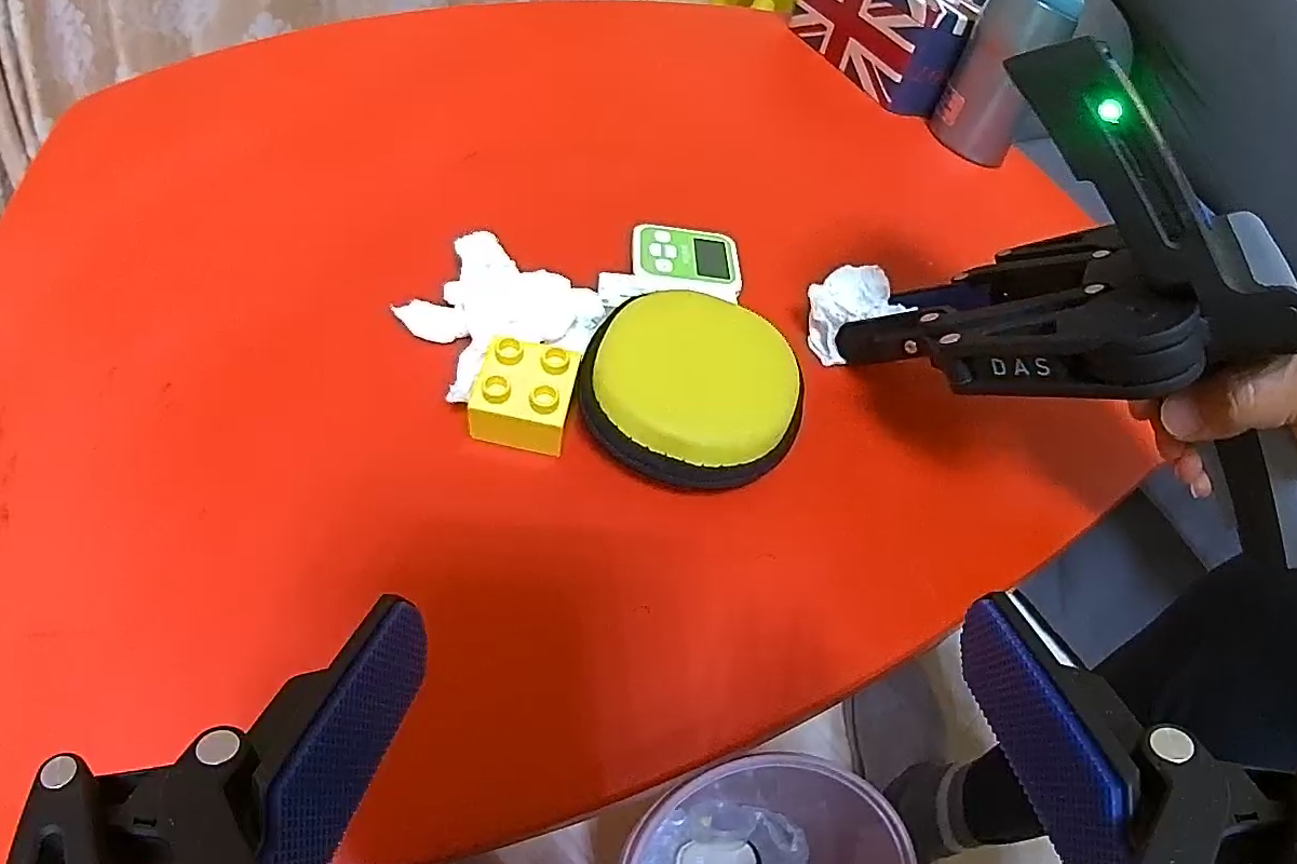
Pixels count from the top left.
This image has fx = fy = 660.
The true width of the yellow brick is 1.2 in.
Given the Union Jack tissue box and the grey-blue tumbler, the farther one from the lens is the Union Jack tissue box.
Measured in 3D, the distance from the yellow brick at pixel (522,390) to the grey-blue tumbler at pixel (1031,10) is 16.3 in.
